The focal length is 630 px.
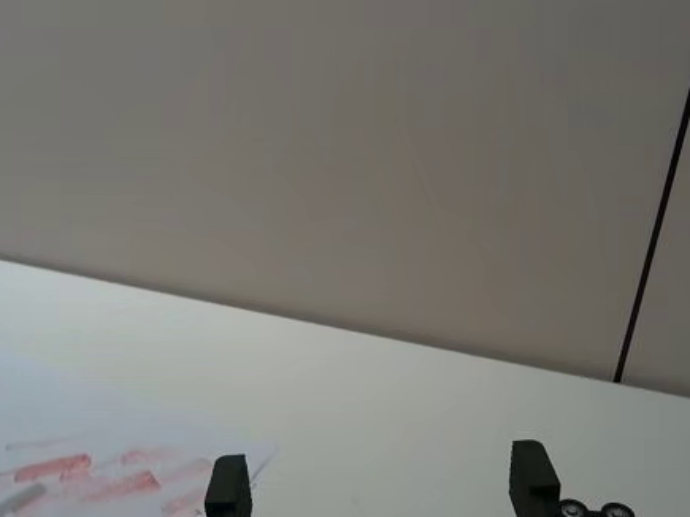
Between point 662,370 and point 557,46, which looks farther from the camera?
point 662,370

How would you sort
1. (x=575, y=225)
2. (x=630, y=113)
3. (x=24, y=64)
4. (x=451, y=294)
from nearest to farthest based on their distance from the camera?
(x=630, y=113) < (x=575, y=225) < (x=451, y=294) < (x=24, y=64)

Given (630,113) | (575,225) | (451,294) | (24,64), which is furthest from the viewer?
(24,64)

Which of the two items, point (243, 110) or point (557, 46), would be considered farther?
point (243, 110)

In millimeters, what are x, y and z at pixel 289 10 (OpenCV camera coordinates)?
(-39, -176, 457)

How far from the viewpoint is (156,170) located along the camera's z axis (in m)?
0.540

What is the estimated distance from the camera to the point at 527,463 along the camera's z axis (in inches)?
6.41

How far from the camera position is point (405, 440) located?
402 mm

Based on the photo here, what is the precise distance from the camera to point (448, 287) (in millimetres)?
493

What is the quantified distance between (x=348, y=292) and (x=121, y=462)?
223mm

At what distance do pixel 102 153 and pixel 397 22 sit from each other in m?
0.279

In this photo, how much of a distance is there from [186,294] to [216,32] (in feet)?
0.750

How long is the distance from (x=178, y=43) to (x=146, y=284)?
0.219 metres

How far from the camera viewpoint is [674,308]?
17.43 inches

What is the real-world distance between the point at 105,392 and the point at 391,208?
0.819 ft

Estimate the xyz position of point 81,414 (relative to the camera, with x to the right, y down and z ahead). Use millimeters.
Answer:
(-179, 106, 421)

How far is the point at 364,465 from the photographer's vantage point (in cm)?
38.0

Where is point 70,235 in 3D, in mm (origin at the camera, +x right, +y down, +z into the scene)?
(-257, -21, 596)

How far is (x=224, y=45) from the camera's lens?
0.482m

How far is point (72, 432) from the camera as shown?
40.6 centimetres

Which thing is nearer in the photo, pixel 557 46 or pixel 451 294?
pixel 557 46

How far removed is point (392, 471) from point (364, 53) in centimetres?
28.7

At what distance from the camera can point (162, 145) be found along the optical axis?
0.529 meters
